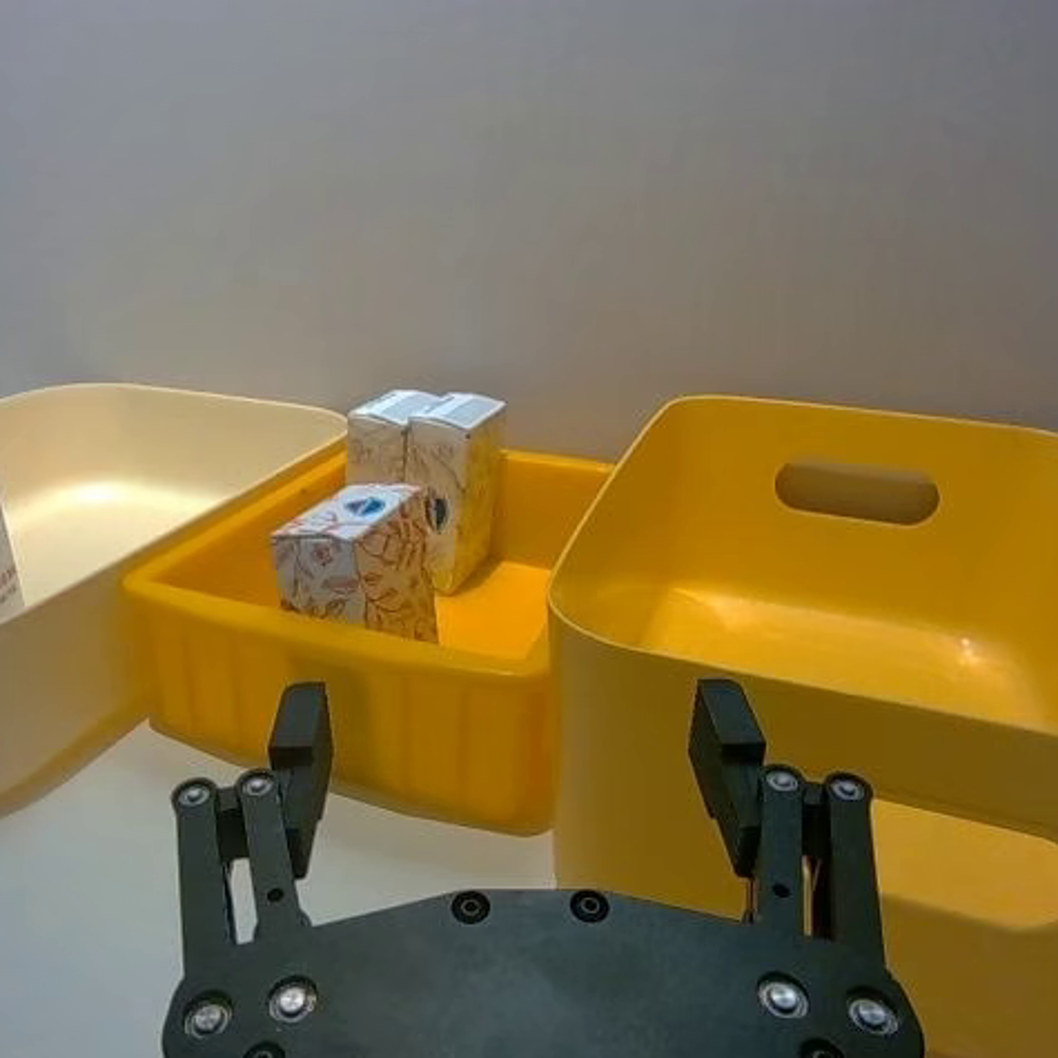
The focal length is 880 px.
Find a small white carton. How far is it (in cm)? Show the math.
Location: (457, 435)
Edge pixels: (442, 591), (459, 395)
Apparent size = sqrt((459 - 442)^2 + (591 - 395)^2) = 197 px
True size ≈ 10.9 cm
Depth = focal length * true size / apparent size = 880 * 10.9 / 197 = 48.7 cm
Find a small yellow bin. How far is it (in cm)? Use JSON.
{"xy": [442, 725], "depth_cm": 31.3}
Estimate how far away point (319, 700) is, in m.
0.16
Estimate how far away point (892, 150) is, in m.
0.41
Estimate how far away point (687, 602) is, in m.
0.49
